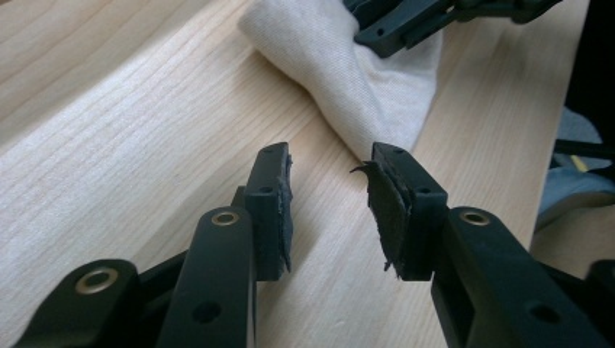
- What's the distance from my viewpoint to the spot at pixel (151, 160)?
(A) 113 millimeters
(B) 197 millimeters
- A
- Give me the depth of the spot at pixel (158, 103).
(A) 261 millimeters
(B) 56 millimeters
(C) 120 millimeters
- C
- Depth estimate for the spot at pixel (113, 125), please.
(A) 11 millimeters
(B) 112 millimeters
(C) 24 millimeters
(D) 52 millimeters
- B
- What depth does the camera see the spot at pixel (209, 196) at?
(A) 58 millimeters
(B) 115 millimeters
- B
